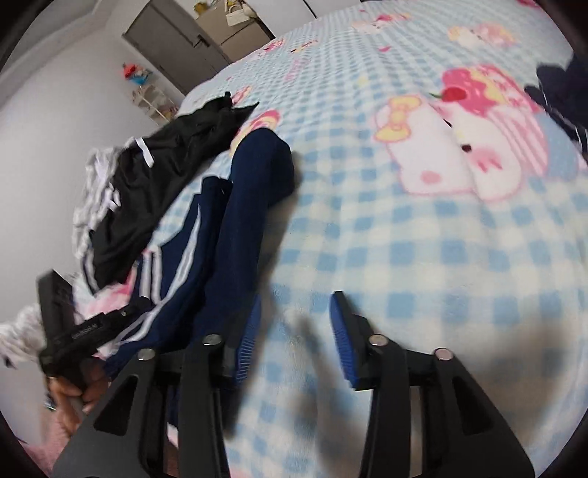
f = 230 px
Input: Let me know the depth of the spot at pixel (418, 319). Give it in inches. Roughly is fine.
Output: 4 inches
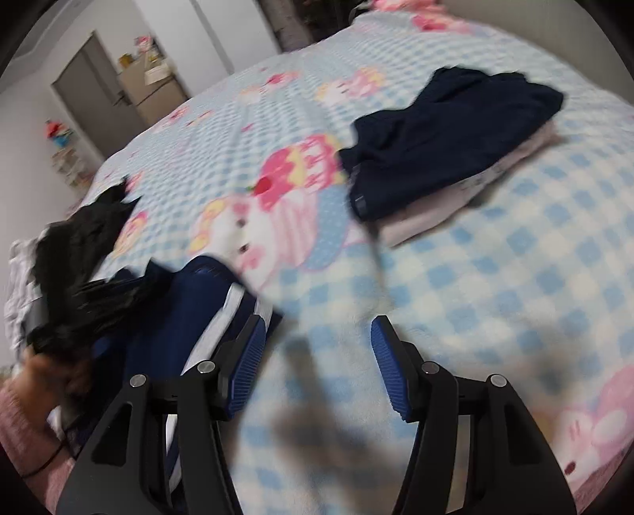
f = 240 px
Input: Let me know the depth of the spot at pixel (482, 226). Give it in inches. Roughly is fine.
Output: 5 inches
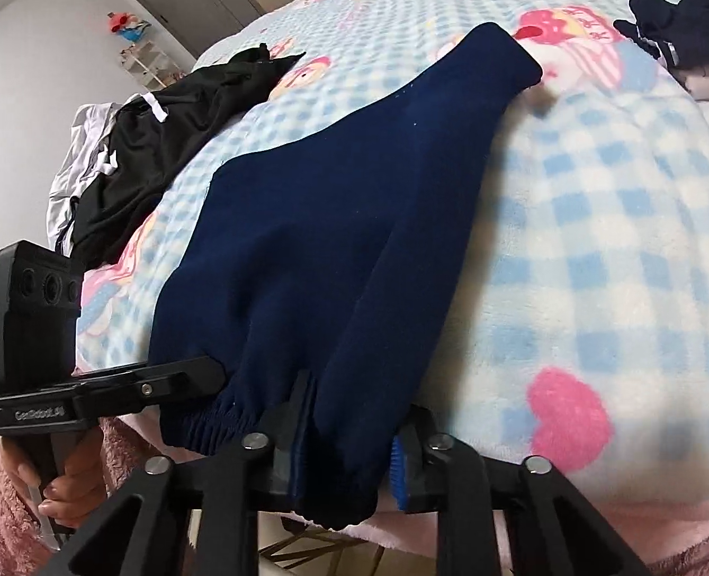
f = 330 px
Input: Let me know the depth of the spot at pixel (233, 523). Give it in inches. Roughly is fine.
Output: 2 inches
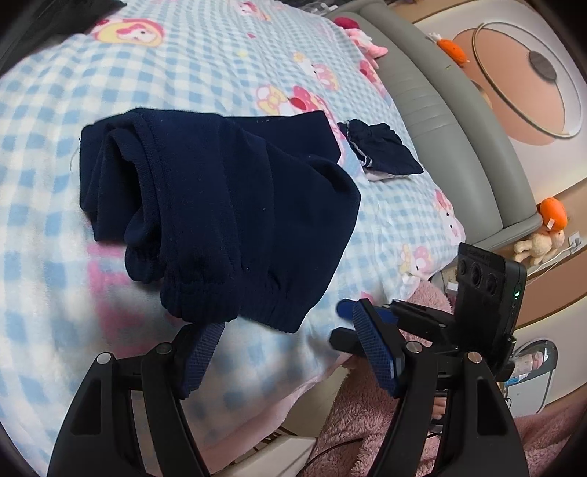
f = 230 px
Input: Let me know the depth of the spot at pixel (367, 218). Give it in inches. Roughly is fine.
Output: 12 inches
